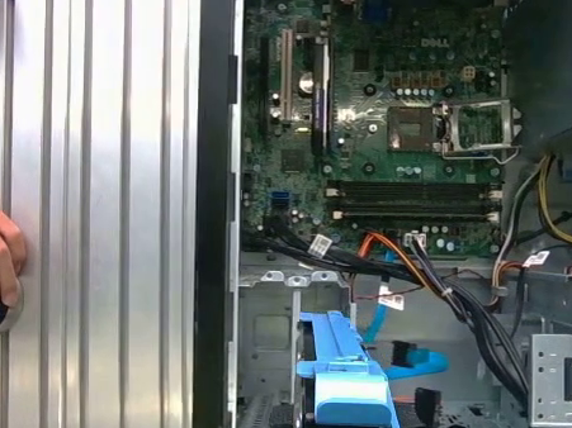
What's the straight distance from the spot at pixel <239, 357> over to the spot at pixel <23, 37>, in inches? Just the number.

15.2

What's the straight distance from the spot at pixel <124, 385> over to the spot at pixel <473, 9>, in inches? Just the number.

19.5

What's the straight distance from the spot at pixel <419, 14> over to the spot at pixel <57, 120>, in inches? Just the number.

14.5

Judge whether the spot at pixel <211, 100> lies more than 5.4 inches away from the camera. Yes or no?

yes

